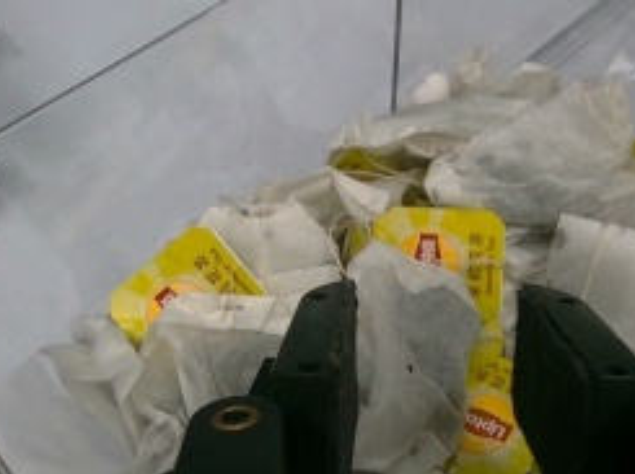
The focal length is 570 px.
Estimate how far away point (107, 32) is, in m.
0.265
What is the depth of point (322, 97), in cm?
25.0
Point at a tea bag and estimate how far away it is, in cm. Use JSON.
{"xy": [415, 314], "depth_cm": 10.7}
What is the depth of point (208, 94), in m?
0.248
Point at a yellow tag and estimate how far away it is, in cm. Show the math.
Pixel: (195, 265)
Edges: (110, 304), (236, 258)
Size in the image = sqrt((236 - 110)^2 + (304 - 258)^2) = 134 px
Actual size ≈ 3.1 cm
Depth = focal length * actual size / size in the image = 570 * 3.1 / 134 = 13.2 cm
